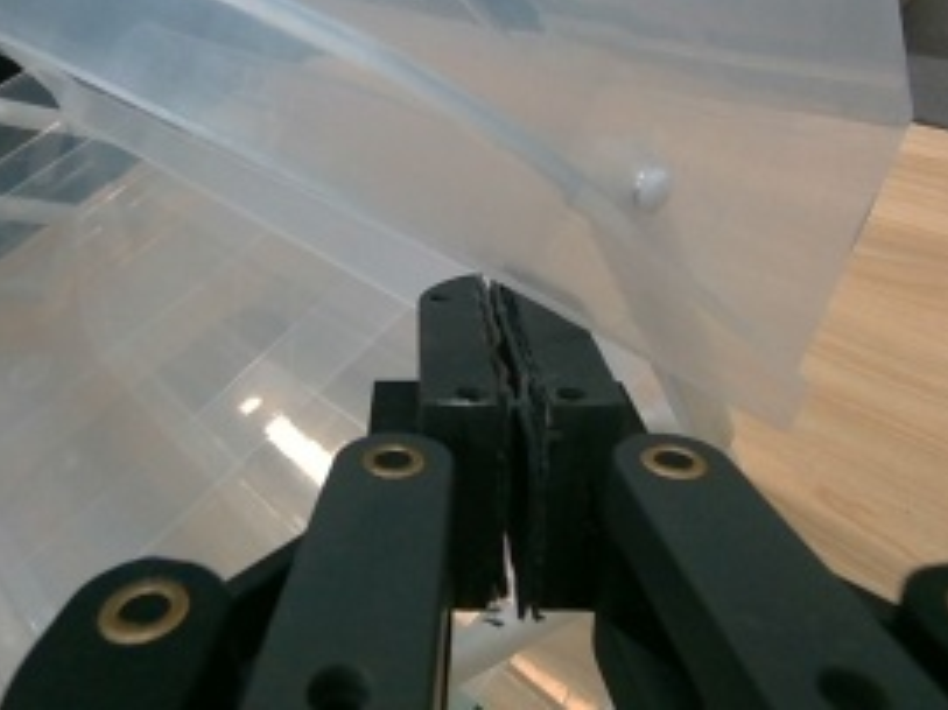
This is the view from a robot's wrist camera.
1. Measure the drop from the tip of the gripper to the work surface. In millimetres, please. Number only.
202
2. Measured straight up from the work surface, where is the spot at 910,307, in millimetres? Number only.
0
